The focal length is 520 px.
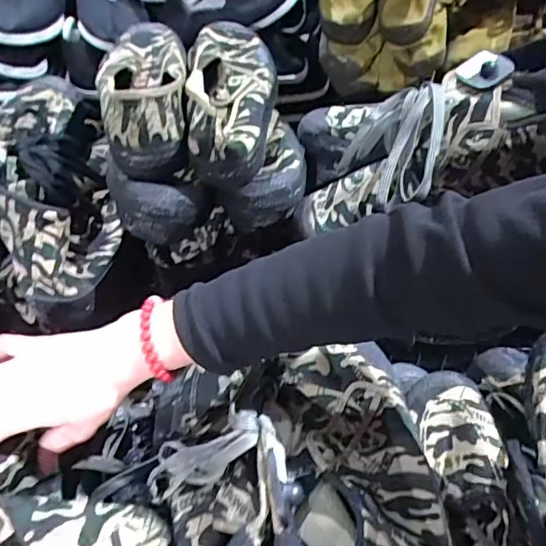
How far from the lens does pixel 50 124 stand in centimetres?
61.1

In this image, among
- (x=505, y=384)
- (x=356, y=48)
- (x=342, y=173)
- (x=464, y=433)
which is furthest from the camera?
(x=356, y=48)

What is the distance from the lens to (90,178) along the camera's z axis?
60.6cm

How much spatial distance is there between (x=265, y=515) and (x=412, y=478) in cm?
13.1

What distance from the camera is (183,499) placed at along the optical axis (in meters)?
0.434

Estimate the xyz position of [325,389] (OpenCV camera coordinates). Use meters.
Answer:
(0.047, 0.103, 0.458)

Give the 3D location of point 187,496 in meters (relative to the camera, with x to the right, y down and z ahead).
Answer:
(-0.071, 0.187, 0.434)

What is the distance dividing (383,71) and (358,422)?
594mm

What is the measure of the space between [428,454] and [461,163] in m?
0.256

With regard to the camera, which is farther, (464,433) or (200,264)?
(200,264)

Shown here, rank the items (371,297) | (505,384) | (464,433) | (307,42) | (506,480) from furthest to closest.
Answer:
(307,42), (505,384), (464,433), (506,480), (371,297)

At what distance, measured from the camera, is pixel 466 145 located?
17.80 inches

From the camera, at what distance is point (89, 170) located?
1.973 feet

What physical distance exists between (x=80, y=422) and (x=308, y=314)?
19.8cm

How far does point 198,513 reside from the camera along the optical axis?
0.423m

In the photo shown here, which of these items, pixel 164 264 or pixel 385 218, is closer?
pixel 385 218

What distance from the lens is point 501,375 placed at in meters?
0.469

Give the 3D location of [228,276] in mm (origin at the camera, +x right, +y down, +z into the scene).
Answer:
(-32, 3, 378)

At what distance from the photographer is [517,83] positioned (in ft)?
1.497

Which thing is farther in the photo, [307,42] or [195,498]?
[307,42]

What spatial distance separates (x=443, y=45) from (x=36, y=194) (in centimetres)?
59.0

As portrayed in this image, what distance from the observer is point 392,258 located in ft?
1.057

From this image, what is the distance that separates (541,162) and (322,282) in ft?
0.811
